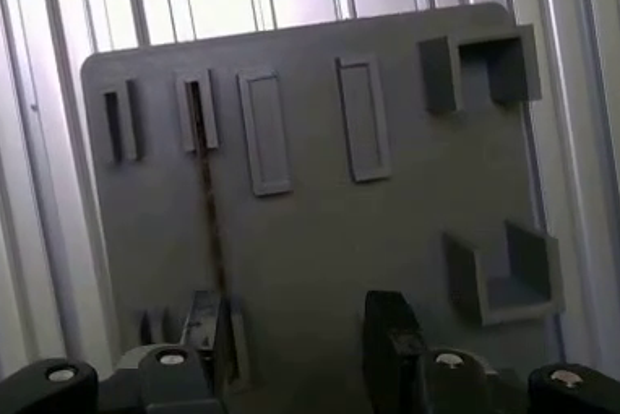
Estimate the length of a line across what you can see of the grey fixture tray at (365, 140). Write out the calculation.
Real size ≈ 20.6 cm
Edge pixels: (111, 275), (534, 220)
Apparent size = √((534 - 111)² + (275 - 220)²) = 427 px
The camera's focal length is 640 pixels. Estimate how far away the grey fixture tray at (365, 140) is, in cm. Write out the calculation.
Depth = focal length × real size / apparent size = 640 × 20.6 / 427 = 30.9 cm
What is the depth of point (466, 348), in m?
0.312
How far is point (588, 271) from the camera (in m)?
0.322
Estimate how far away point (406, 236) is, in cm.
30.8
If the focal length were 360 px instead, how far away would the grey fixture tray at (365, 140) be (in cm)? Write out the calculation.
Depth = focal length × real size / apparent size = 360 × 20.6 / 427 = 17.4 cm
